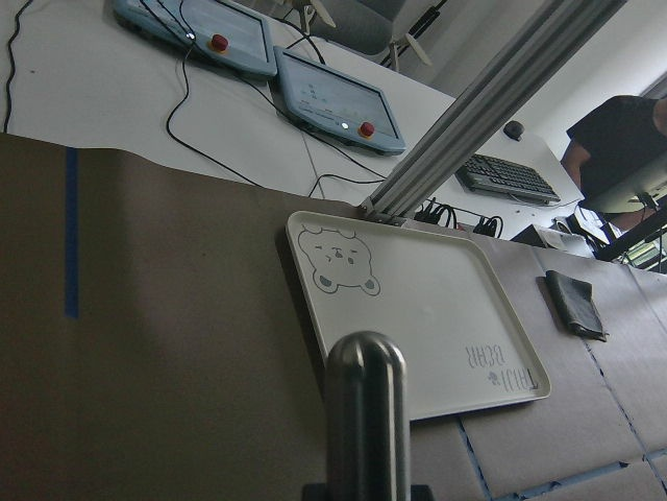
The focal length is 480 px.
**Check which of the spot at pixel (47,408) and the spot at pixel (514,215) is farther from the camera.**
The spot at pixel (514,215).

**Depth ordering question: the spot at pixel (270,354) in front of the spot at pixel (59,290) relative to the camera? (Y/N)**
N.

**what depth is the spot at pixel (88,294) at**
40.0 cm.

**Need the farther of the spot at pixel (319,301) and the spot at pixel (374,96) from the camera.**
The spot at pixel (374,96).

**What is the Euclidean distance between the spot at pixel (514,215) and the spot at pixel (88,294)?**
108.1 cm.

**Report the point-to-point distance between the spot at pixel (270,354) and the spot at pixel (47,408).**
19.0 cm.

